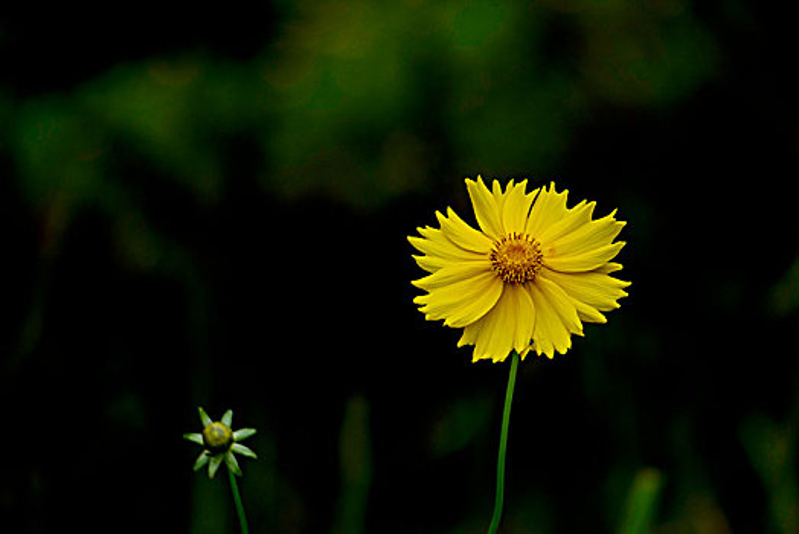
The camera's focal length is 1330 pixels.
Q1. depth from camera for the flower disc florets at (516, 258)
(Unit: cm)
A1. The depth is 30 cm.

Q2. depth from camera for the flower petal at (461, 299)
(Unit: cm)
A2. The depth is 30 cm.

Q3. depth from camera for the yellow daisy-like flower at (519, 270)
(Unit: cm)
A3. The depth is 30 cm.

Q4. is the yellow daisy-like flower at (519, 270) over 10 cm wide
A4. no

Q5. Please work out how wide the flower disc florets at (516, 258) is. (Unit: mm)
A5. Something like 12 mm.

